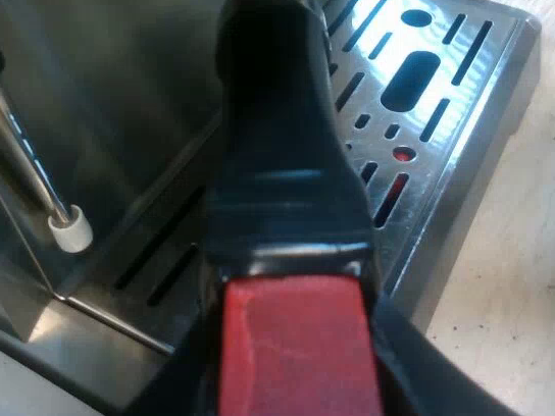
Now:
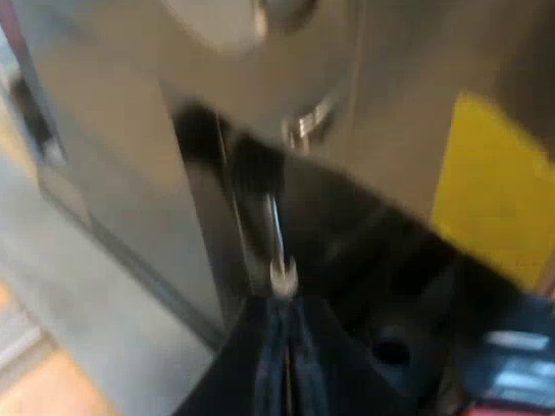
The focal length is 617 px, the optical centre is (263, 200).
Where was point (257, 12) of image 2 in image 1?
out of view
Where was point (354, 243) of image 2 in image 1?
[166, 185]
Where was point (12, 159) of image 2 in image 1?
out of view
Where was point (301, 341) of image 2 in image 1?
on the gripper
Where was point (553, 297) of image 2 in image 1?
out of view
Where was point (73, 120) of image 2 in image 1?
out of view
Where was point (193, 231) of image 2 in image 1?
out of view
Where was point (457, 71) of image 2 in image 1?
out of view
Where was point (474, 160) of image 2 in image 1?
out of view
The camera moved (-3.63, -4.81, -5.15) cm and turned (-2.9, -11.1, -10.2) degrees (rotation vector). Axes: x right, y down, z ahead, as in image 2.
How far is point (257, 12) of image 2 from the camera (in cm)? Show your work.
In image 1: out of view, so can't triangulate
Estimated depth ≈ 12.0 cm
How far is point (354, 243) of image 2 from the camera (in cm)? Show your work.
In image 1: (166, 185)
Lens distortion: small
Corrected for the turn = (166, 185) rotated by (2.9, 11.1, 10.2) degrees = (293, 148)
Disparity in y = 148 - 243 = -95 px
Pixels from centre = 148 - 200 = -52 px
Depth = (focal length × move down - pixels from centre × move ahead) / disparity = (617 × (-4.81) - (-52) × (-5.15)) / (-95) = (-2967.77 - 267.8) / (-95) = -3235.57 / (-95) = 34.1 cm
